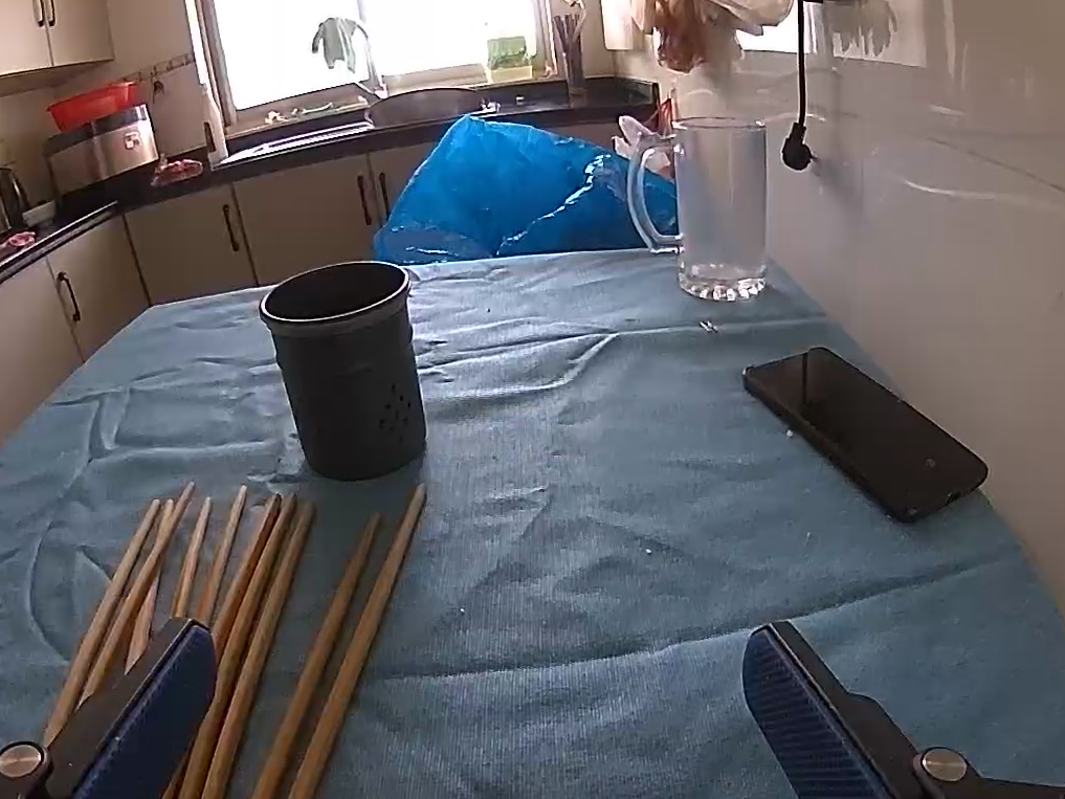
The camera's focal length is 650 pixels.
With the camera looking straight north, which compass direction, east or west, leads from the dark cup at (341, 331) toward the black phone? East
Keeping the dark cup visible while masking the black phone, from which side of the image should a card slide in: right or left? Right
